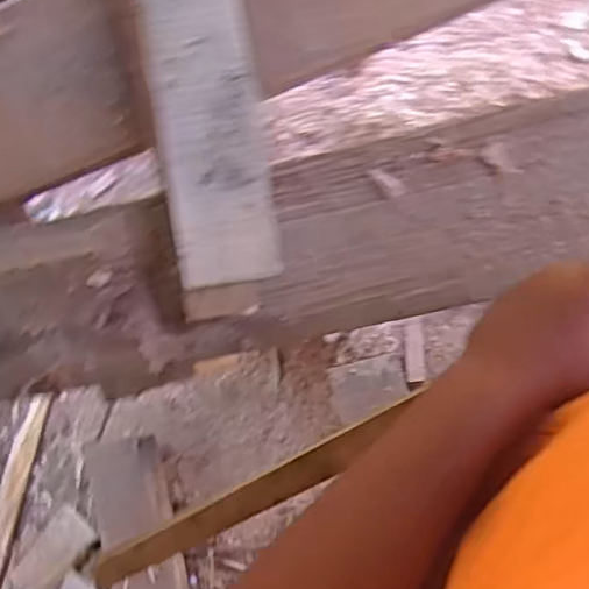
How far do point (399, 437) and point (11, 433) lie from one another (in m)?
1.36

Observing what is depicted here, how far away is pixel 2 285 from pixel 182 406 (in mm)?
811

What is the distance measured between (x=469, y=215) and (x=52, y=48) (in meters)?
0.40

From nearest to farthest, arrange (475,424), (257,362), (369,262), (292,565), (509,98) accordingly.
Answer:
1. (292,565)
2. (475,424)
3. (369,262)
4. (509,98)
5. (257,362)

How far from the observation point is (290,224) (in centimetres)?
62.8

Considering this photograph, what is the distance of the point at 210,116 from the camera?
0.63 meters

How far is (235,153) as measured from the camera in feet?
2.07

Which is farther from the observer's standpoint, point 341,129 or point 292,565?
point 341,129

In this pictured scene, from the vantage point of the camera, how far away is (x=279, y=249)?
62.7 centimetres

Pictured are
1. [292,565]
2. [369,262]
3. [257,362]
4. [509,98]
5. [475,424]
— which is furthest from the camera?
[257,362]

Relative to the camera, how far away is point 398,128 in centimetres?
125.0

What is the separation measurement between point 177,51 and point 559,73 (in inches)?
36.92

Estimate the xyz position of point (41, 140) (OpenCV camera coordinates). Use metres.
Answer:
(-0.227, -0.139, 0.672)

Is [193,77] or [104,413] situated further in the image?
[104,413]

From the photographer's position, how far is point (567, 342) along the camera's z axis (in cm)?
41.4

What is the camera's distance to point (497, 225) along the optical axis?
0.59 meters

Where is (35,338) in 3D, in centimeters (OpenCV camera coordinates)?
(-22.6, 3.8, 64.8)

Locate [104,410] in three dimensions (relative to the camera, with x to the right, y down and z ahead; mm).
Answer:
(-391, 240, 1515)

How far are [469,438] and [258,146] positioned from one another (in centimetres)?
34.4

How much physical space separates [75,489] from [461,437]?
4.139 feet

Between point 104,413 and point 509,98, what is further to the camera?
point 104,413

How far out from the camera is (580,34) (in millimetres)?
1417

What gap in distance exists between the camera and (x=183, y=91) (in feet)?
2.06
